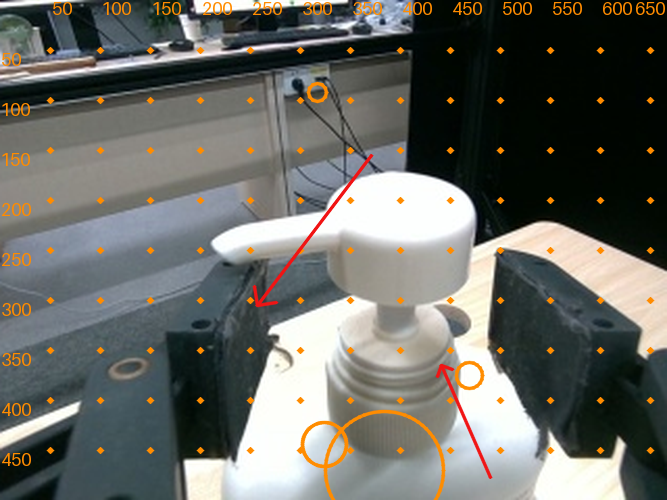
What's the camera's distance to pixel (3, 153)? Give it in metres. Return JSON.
{"estimate_m": 1.24}

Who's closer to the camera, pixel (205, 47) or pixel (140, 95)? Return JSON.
{"estimate": "pixel (140, 95)"}

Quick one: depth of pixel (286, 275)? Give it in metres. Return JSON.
{"estimate_m": 1.71}

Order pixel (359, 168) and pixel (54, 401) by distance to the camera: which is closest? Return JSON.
{"estimate": "pixel (54, 401)"}

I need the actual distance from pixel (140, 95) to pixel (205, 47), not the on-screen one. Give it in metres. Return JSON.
{"estimate_m": 0.35}

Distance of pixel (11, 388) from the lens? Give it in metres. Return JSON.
{"estimate_m": 1.31}

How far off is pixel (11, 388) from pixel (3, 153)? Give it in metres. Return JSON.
{"estimate_m": 0.67}

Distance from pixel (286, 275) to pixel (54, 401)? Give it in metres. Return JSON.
{"estimate_m": 0.81}

